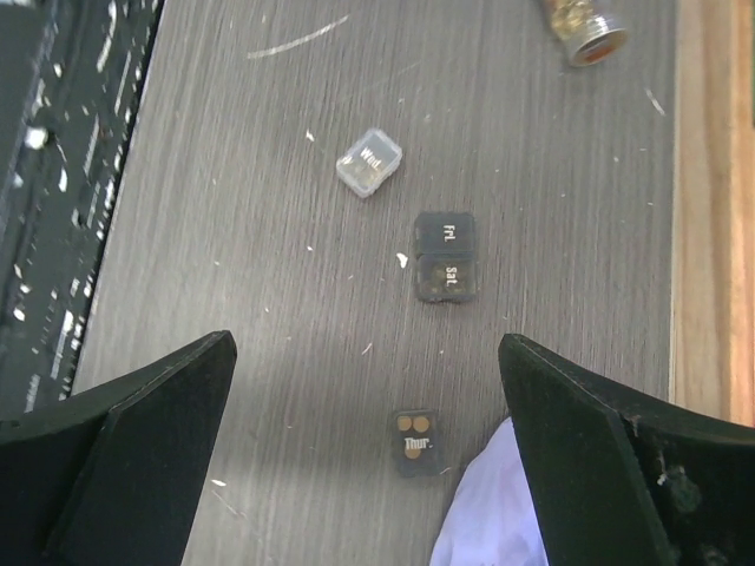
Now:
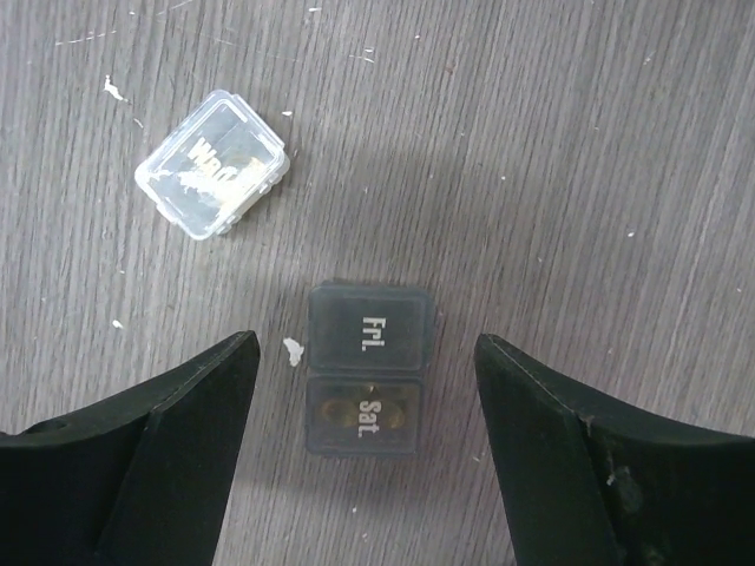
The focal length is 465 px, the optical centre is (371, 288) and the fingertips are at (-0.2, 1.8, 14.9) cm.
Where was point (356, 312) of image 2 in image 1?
[440, 223]
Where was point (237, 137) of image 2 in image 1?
[381, 147]
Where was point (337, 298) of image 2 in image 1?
[429, 217]
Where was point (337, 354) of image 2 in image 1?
[432, 244]
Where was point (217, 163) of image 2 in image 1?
[373, 158]
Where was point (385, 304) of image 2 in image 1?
[453, 218]
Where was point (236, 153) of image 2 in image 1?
[381, 154]
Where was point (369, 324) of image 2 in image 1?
[447, 228]
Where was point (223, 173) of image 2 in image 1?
[375, 162]
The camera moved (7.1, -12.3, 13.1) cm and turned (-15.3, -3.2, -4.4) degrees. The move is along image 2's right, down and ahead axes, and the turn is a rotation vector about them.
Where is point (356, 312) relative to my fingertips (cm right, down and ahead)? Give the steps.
In image 1: (440, 223)
Lens distortion: small
With the camera's turn undone = (440, 223) rotated by (15.3, 3.2, 4.4) degrees = (484, 94)
Disparity in y = 94 - 312 = -218 px
Pixels from centre = 94 - 288 = -194 px
Depth = (focal length · move down - pixels from centre · move ahead) / disparity = (465 · (-12.3) - (-194) · 13.1) / (-218) = (-5719.5 - (-2541.4)) / (-218) = -3178.1 / (-218) = 14.6 cm
Right of the camera = (x - centre x) · depth / focal length = (356 - 371) · 14.6 / 465 = -0.5 cm
Down from the camera = (y - centre y) · depth / focal length = (312 - 288) · 14.6 / 465 = 0.8 cm
Offset = (right, down, depth) - fingertips = (-0.5, 0.8, 14.6) - (-0.2, 1.8, 14.9) = (-0.3, -1.0, -0.3) cm
Is that point where the fingertips would close? maybe
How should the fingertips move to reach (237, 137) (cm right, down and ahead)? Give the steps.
In image 1: (381, 147)
Lens distortion: small
With the camera's turn undone = (381, 147) rotated by (15.3, 3.2, 4.4) degrees = (428, -3)
Disparity in x = 428 - 237 = 191 px
Pixels from centre = 428 - 371 = 57 px
Depth = (focal length · move right - pixels from centre · move ahead) / disparity = (465 · 7.1 - 57 · 13.1) / 191 = (3301.5 - 746.7) / 191 = 2554.8 / 191 = 13.4 cm
Right of the camera = (x - centre x) · depth / focal length = (237 - 371) · 13.4 / 465 = -3.9 cm
Down from the camera = (y - centre y) · depth / focal length = (137 - 288) · 13.4 / 465 = -4.4 cm
Offset = (right, down, depth) - fingertips = (-3.9, -4.4, 13.4) - (-0.2, 1.8, 14.9) = (-3.7, -6.2, -1.5) cm
Is that point where the fingertips would close? no
